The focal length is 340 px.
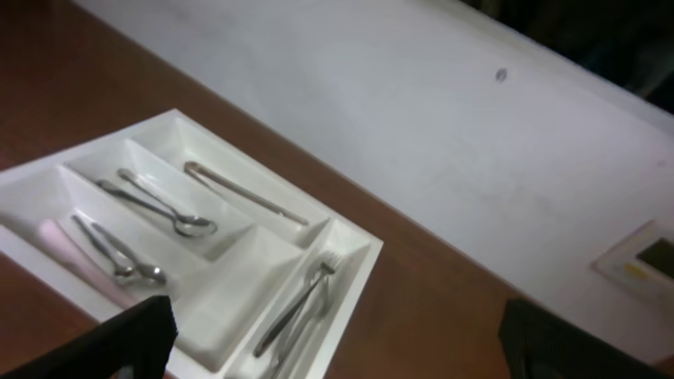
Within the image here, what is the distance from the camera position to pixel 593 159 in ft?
1.821

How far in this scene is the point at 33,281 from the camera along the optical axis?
0.365 meters

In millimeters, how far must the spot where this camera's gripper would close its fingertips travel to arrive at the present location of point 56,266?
374

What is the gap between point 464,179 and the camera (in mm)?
659

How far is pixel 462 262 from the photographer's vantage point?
69.9cm

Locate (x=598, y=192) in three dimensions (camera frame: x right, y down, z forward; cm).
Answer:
(44.8, 0.7, 57.3)

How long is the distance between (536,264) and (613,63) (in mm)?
381

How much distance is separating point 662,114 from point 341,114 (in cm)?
51.2

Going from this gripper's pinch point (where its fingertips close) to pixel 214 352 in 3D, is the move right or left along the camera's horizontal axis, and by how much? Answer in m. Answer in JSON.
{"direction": "left", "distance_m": 0.136}

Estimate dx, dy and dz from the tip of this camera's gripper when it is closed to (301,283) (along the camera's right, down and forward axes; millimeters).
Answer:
(-47, 104, 403)

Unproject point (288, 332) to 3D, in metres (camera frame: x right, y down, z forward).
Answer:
(-0.059, 0.185, 0.437)

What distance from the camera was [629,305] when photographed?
636 mm

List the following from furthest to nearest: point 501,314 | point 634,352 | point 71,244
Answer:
point 634,352
point 501,314
point 71,244

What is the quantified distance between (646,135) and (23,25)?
1.163 metres

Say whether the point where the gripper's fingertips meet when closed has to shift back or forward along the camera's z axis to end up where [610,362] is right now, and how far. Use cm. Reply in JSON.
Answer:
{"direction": "back", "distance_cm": 3.5}

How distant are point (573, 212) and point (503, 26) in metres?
0.344

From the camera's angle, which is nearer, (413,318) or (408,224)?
(413,318)

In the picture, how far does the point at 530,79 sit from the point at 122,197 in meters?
0.650

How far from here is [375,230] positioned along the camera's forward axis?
66.6 centimetres

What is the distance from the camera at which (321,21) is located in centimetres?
64.4

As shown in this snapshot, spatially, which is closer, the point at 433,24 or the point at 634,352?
the point at 433,24

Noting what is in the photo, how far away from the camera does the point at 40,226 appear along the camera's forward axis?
411 millimetres

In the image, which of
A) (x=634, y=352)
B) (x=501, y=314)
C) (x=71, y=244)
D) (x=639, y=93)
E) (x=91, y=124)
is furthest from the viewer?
(x=634, y=352)

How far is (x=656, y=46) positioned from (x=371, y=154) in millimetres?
461

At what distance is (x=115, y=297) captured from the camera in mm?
384

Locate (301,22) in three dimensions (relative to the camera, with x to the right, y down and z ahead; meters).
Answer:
(-0.062, -0.321, 0.659)

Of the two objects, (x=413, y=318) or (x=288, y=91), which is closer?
(x=413, y=318)
